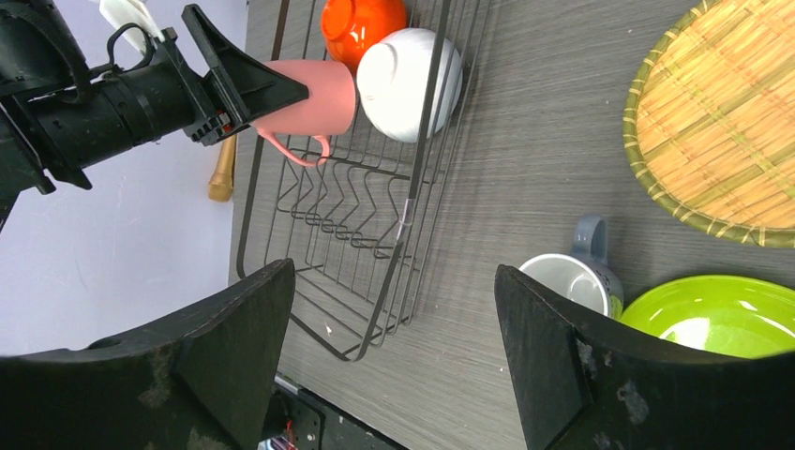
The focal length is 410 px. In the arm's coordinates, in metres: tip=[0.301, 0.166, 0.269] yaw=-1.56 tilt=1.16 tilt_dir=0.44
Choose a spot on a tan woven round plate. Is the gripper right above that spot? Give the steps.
Tan woven round plate: at (711, 100)
Spot straight below the gripper: (566, 272)
Offset right in the picture ≈ 0.078 m
Offset up in the picture ≈ 0.120 m
Picture right, in the arm's axes = (cos(yaw), sin(yaw)) = (cos(-1.56), sin(-1.56)) = (0.011, -1.000)
Picture up, in the arm's axes = (-sin(yaw), cos(yaw)) = (1.000, 0.011)
Move = offset right × picture right + offset up × picture up = 0.078 × (0.011, -1.000) + 0.120 × (1.000, 0.011) = (0.121, -0.077) m
Target = tip + move = (0.301, 0.166) + (0.121, -0.077) = (0.422, 0.089) m
Length of the move = √(0.121² + (-0.077)²) = 0.143 m
Lined up (within 0.02 m)? 0.143 ≥ 0.02, so no
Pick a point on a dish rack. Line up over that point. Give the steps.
Dish rack: at (349, 216)
Spot straight below the gripper: (566, 272)
Offset right in the picture ≈ -0.311 m
Offset up in the picture ≈ 0.072 m
Picture right, in the arm's axes = (cos(yaw), sin(yaw)) = (cos(-1.56), sin(-1.56)) = (0.011, -1.000)
Picture up, in the arm's axes = (-sin(yaw), cos(yaw)) = (1.000, 0.011)
Move = offset right × picture right + offset up × picture up = -0.311 × (0.011, -1.000) + 0.072 × (1.000, 0.011) = (0.069, 0.312) m
Target = tip + move = (0.301, 0.166) + (0.069, 0.312) = (0.370, 0.478) m
Length of the move = √(0.069² + 0.312²) = 0.320 m
Lined up before the move (within 0.02 m)? 0.320 ≥ 0.02, so no
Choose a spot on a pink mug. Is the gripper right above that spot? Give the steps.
Pink mug: at (319, 117)
Spot straight below the gripper: (566, 272)
Offset right in the picture ≈ -0.239 m
Offset up in the picture ≈ 0.160 m
Picture right, in the arm's axes = (cos(yaw), sin(yaw)) = (cos(-1.56), sin(-1.56)) = (0.011, -1.000)
Picture up, in the arm's axes = (-sin(yaw), cos(yaw)) = (1.000, 0.011)
Move = offset right × picture right + offset up × picture up = -0.239 × (0.011, -1.000) + 0.160 × (1.000, 0.011) = (0.157, 0.241) m
Target = tip + move = (0.301, 0.166) + (0.157, 0.241) = (0.458, 0.407) m
Length of the move = √(0.157² + 0.241²) = 0.288 m
Lined up (within 0.02 m)? 0.288 ≥ 0.02, so no
